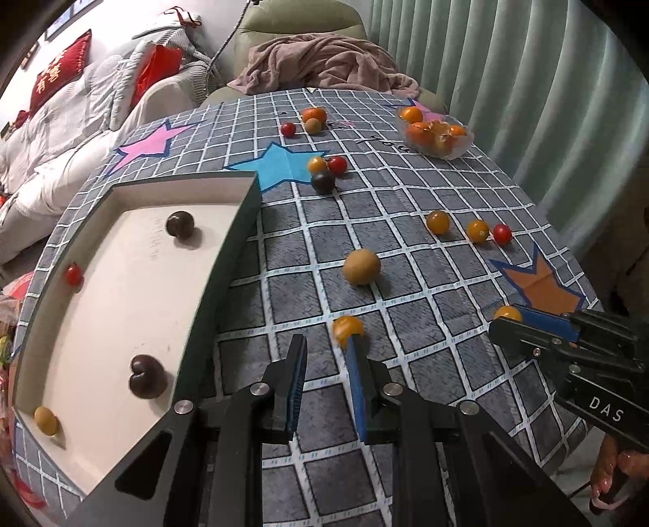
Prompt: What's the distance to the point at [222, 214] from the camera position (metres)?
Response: 0.219 metres.

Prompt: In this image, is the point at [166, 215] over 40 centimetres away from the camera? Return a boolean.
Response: False

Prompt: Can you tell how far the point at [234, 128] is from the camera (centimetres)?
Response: 35.5 centimetres.

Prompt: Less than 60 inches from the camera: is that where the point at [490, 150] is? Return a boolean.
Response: True

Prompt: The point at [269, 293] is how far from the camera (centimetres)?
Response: 17.5 centimetres.

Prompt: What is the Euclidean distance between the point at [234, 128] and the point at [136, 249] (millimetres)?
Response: 282 millimetres.

